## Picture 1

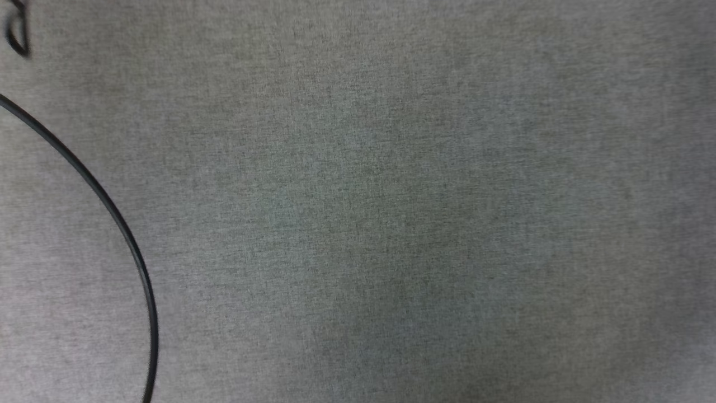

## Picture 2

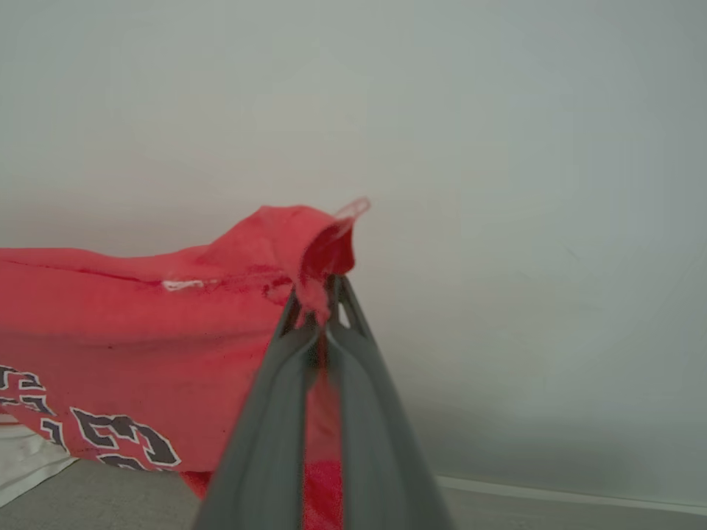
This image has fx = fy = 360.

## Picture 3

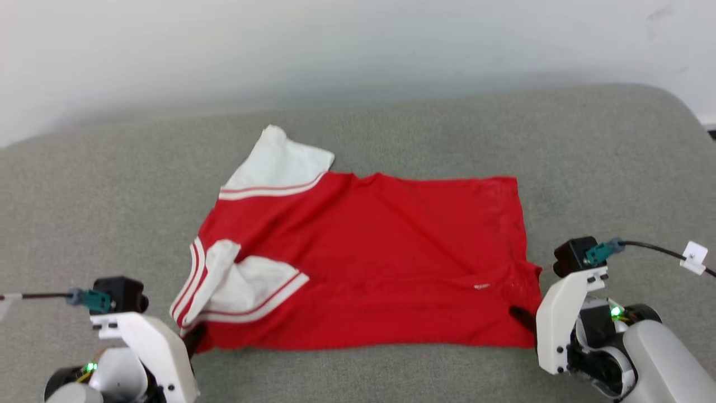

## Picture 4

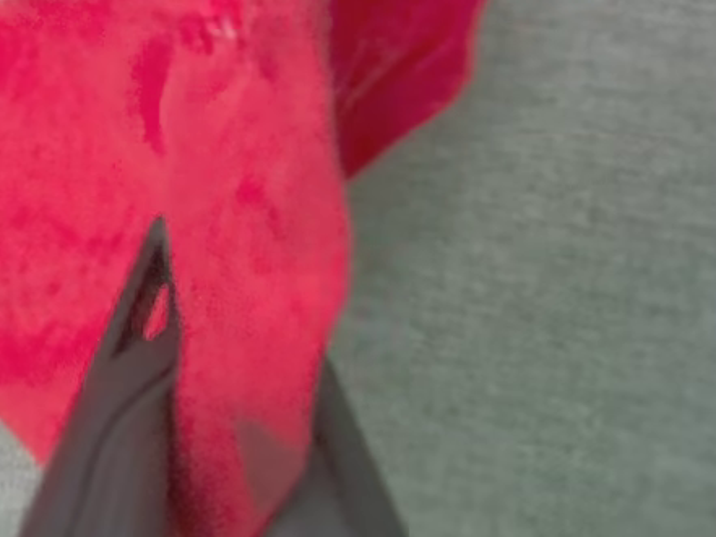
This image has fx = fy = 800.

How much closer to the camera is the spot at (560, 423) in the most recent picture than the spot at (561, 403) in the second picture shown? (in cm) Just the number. 23.5
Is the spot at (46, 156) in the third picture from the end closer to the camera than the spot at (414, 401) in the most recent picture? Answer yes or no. No.
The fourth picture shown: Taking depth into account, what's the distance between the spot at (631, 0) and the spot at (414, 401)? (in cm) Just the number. 6.8
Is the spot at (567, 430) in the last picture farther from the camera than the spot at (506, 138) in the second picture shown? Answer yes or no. No.
